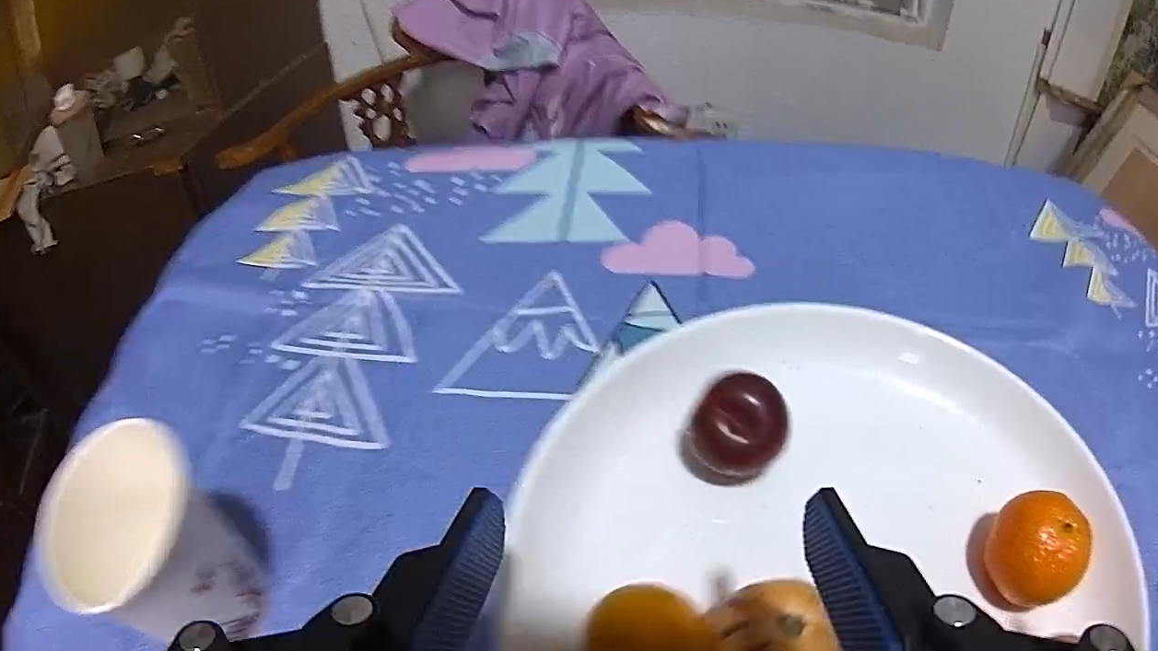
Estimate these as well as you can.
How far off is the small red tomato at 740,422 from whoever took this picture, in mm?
roughly 203 mm

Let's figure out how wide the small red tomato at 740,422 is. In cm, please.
roughly 4 cm

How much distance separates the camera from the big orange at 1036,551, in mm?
roughly 165 mm

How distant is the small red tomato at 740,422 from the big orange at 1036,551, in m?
roughly 0.13 m

